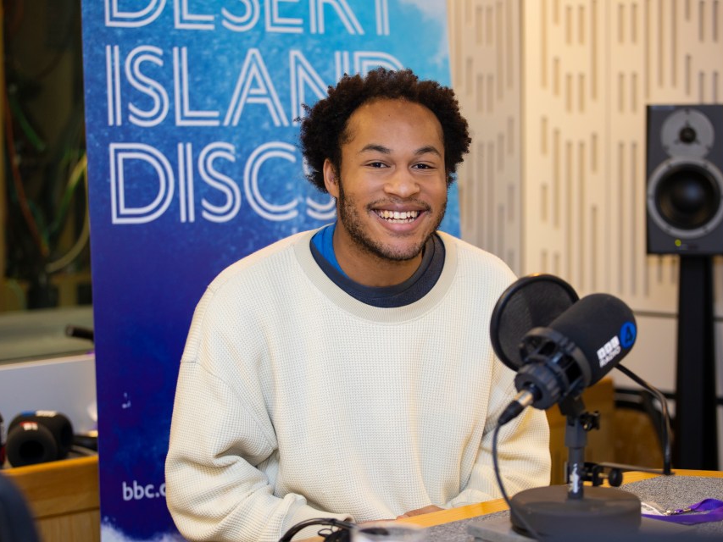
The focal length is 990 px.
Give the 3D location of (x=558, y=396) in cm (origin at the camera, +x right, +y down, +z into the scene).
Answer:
(24, 15, 119)

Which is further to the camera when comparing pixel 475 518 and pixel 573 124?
pixel 573 124

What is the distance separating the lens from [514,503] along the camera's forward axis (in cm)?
128

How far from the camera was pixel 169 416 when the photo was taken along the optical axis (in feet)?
8.18

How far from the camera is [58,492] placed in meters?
2.44

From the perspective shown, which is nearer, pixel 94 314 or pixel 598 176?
pixel 94 314

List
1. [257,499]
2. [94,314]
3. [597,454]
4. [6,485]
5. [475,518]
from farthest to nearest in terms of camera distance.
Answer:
1. [597,454]
2. [94,314]
3. [257,499]
4. [475,518]
5. [6,485]

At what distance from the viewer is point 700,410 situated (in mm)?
3660

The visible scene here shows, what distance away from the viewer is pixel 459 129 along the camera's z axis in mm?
2192

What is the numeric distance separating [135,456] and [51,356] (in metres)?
0.80

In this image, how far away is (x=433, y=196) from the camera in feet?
6.55

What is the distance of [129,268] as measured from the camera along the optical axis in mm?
2450

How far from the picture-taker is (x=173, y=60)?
2.51 meters

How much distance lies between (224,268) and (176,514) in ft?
2.90

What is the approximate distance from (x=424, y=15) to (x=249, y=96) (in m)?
0.57

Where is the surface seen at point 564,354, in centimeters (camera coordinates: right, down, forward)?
(24, 10, 119)

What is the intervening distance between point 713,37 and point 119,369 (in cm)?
276

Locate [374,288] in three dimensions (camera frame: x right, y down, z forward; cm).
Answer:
(2, 3, 192)

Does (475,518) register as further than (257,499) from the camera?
No

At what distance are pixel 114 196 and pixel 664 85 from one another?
255 cm

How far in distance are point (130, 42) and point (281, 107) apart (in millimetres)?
426

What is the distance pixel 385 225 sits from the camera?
6.46 ft

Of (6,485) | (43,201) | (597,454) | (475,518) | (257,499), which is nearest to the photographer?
(6,485)
